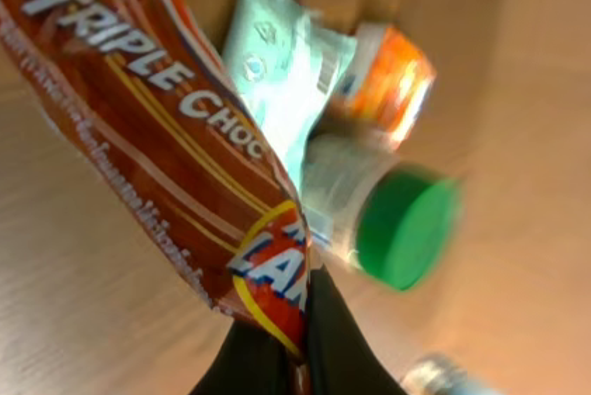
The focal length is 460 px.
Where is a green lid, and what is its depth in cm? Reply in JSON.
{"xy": [407, 218], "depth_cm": 21.5}
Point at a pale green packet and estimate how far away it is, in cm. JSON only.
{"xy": [285, 55], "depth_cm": 20.5}
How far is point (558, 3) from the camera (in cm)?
36.9
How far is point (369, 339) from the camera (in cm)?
42.7
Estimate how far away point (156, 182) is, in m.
0.070
